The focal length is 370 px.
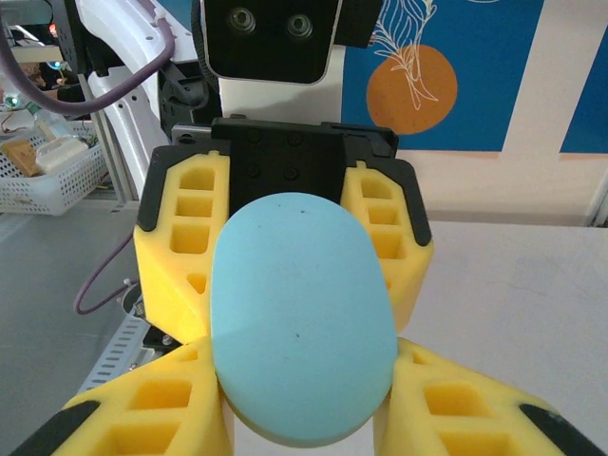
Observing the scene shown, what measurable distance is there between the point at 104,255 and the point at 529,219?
34.02 inches

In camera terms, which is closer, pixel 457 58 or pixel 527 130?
pixel 457 58

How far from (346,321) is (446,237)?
0.679 m

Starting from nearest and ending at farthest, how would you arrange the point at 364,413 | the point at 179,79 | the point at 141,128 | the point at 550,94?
the point at 364,413
the point at 179,79
the point at 141,128
the point at 550,94

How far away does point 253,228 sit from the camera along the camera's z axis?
0.299ft

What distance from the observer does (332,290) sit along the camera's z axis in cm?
8.1

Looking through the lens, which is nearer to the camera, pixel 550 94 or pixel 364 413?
pixel 364 413

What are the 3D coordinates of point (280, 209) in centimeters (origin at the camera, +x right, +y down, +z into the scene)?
(-0.5, -0.5, 9.5)

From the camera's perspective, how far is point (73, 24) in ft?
1.244

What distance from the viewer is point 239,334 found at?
0.244ft

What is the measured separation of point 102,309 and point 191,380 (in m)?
0.577

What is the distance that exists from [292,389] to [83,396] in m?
0.037

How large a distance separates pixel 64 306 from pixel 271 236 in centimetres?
61.1

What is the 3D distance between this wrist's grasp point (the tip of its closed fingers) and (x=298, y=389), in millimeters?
23

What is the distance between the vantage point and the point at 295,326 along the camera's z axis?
2.98 inches

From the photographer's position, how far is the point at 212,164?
125 millimetres

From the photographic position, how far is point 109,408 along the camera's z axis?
62 mm

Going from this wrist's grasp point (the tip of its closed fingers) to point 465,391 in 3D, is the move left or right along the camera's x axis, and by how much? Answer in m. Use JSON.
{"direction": "right", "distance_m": 0.029}

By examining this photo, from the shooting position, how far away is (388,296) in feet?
0.270

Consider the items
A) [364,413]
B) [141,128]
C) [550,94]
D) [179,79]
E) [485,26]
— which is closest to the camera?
[364,413]

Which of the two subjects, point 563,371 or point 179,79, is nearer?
point 179,79

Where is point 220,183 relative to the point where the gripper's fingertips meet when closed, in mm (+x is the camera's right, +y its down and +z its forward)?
(-27, -48, 26)

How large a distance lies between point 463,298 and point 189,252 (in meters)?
0.546

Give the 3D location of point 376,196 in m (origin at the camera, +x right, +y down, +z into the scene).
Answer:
(0.027, -0.011, 0.134)

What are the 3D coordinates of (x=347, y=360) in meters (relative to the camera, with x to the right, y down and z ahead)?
(0.009, 0.026, 0.074)

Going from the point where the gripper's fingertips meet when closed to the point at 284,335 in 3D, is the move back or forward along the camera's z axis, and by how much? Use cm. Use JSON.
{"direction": "back", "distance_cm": 1.9}

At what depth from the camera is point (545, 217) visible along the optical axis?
0.792 metres
